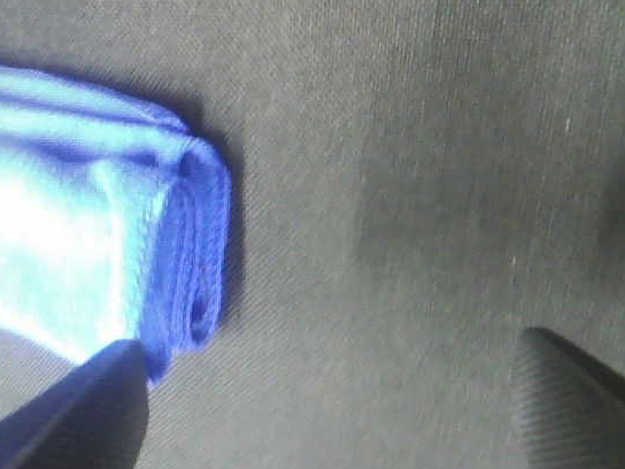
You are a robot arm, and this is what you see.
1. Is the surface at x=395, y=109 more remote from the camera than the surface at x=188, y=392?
no
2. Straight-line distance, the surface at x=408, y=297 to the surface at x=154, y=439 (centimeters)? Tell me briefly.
Estimated: 13.3 cm.
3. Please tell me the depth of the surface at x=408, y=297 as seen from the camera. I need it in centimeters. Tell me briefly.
The surface at x=408, y=297 sits about 18.1 cm away.
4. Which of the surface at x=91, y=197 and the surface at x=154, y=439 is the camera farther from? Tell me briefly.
the surface at x=154, y=439
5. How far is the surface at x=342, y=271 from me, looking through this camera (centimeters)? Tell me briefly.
Depth: 18.9 cm.
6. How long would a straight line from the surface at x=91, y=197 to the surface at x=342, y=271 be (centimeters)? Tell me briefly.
I get 8.3 cm.
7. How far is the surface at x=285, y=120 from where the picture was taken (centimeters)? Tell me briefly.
Maybe 18.4 cm.
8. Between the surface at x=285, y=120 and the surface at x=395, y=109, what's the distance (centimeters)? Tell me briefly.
Roughly 3.7 cm.
